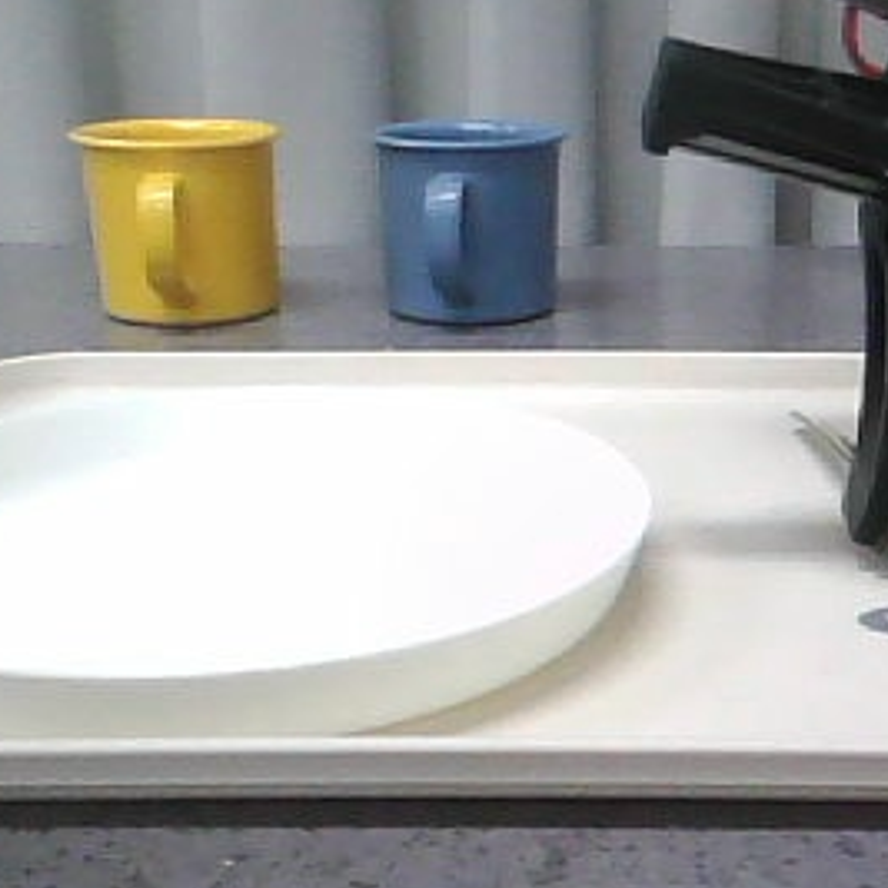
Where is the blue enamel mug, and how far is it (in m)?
(470, 207), 0.594 m
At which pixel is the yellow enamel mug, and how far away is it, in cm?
(184, 211), 58.9 cm
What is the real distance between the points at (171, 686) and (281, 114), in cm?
54.9
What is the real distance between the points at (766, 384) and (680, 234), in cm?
29.5
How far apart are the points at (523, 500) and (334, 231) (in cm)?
41.4
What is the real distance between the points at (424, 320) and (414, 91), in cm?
25.5
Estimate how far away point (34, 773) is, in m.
0.267
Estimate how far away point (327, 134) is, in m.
0.761
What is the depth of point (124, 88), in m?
0.816
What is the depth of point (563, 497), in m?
0.401
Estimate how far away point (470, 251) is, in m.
0.600
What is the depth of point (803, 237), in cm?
82.7
